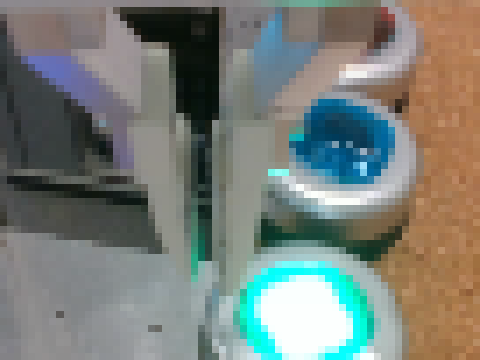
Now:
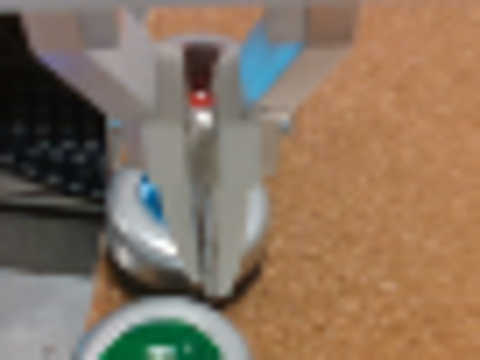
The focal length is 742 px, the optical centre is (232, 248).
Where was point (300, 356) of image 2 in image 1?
[445, 321]
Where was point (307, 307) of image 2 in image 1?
[454, 270]
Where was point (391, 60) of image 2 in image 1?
out of view
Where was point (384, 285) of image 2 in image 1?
out of view
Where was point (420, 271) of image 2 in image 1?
out of view
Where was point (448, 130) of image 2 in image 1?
out of view
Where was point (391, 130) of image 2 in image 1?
out of view
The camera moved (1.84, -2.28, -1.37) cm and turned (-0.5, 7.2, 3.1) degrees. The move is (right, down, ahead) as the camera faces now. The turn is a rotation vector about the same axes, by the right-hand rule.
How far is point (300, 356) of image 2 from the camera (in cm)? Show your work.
In image 1: (445, 321)
Lens distortion: small
Without the rotation = (445, 321) rotated by (0.5, -7.2, -3.1) degrees = (350, 304)
Shift in y = 304 - 356 = -52 px
Pixels from centre = 304 - 248 = 56 px
Depth = (focal length × move down - pixels from centre × move ahead) / shift = (742 × (-2.28) - 56 × (-1.37)) / (-52) = (-1691.76 - (-76.72)) / (-52) = -1615.04 / (-52) = 31.1 cm
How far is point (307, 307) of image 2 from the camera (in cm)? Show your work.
In image 1: (454, 270)
Lens distortion: small
Without the rotation = (454, 270) rotated by (0.5, -7.2, -3.1) degrees = (356, 254)
Shift in y = 254 - 307 = -53 px
Pixels from centre = 254 - 248 = 6 px
Depth = (focal length × move down - pixels from centre × move ahead) / shift = (742 × (-2.28) - 6 × (-1.37)) / (-53) = (-1691.76 - (-8.22)) / (-53) = -1683.54 / (-53) = 31.8 cm
